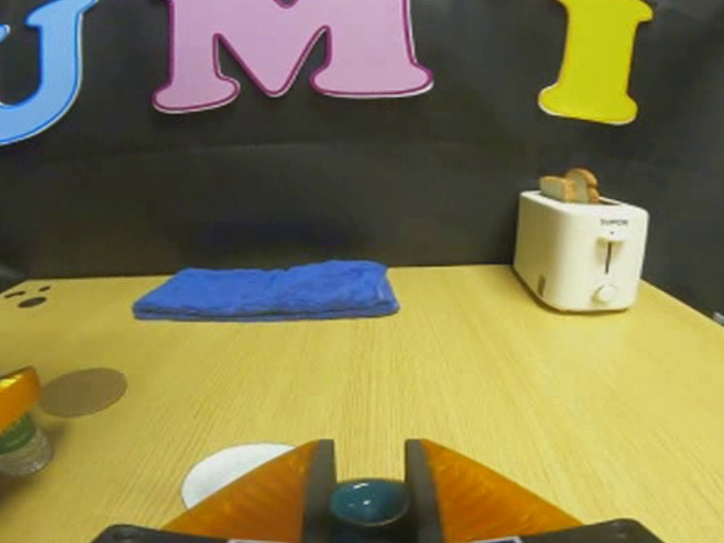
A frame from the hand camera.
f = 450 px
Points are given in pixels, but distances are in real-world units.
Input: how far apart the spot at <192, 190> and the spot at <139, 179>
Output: The spot at <192, 190> and the spot at <139, 179> are 10.1 cm apart.
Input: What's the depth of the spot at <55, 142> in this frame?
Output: From the lens, the spot at <55, 142> is about 60.6 cm away.
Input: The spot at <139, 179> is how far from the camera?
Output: The scene depth at the spot at <139, 179> is 65.6 cm.
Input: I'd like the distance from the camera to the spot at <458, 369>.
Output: From where the picture was taken, the spot at <458, 369> is about 43.1 cm away.
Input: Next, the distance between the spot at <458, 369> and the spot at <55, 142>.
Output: The spot at <458, 369> and the spot at <55, 142> are 76.9 cm apart.
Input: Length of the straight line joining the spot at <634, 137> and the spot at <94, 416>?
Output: From the spot at <634, 137> to the spot at <94, 416> it is 88.0 cm.
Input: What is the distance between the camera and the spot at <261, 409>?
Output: From the viewpoint of this photo, the spot at <261, 409> is 37.4 cm away.
